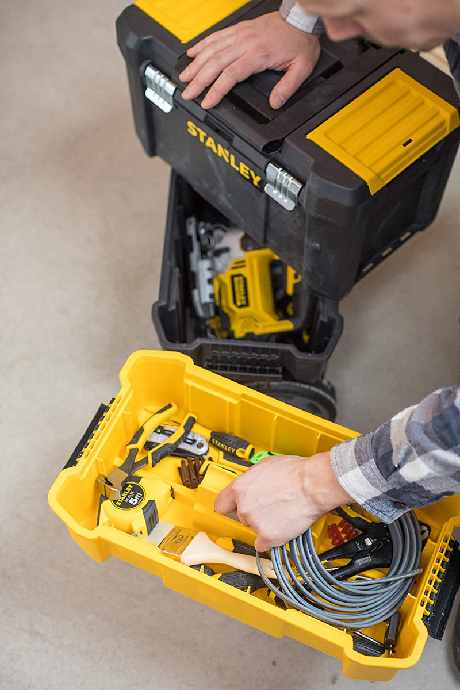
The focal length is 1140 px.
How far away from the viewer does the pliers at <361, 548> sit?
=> 4.1 ft
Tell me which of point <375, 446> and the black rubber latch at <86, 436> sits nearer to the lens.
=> Point <375, 446>
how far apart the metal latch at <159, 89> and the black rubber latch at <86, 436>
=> 1.4 ft
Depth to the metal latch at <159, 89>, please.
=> 4.4 ft
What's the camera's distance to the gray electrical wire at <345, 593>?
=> 3.9 ft
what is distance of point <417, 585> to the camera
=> 4.0 ft
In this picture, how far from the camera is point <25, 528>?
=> 4.9 ft
